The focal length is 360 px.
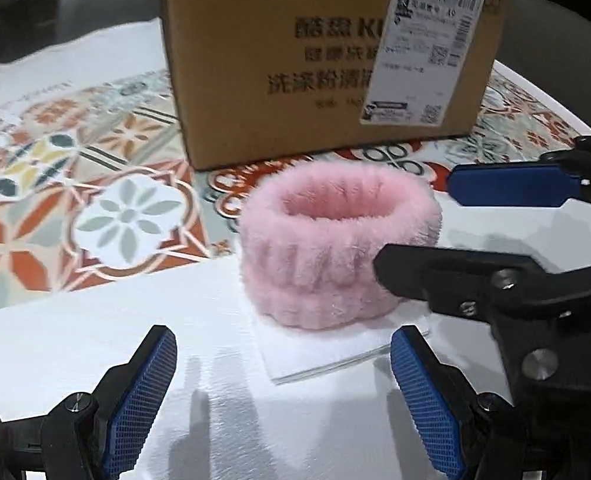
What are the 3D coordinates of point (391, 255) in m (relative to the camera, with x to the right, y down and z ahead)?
(0.029, 0.005, 0.106)

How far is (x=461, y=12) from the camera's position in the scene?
0.183 m

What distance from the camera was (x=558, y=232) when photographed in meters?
0.206

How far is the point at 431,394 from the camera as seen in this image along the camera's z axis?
8.2 centimetres

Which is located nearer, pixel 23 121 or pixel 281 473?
pixel 281 473

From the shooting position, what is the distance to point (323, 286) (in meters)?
0.133

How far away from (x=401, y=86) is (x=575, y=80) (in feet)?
1.311

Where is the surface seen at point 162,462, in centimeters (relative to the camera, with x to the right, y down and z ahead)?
(-5.1, 8.6, 11.4)

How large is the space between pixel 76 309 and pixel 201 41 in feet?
0.492

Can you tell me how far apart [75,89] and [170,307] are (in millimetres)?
331

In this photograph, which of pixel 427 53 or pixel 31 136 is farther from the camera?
pixel 31 136

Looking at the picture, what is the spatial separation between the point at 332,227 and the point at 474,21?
0.190 meters

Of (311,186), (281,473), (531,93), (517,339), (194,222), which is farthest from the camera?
(531,93)

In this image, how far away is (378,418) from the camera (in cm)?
13.1

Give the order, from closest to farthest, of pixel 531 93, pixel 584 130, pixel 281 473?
1. pixel 281 473
2. pixel 584 130
3. pixel 531 93

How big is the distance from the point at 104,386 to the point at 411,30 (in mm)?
231

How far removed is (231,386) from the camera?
13.8cm

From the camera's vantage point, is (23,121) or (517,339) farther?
(23,121)

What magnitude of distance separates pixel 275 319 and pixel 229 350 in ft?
0.081

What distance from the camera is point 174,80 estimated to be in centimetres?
17.6

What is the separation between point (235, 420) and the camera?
0.129 meters

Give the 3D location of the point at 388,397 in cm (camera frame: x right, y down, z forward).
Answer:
(3.9, 6.5, 13.7)

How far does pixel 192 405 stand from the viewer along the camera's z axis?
0.132 m
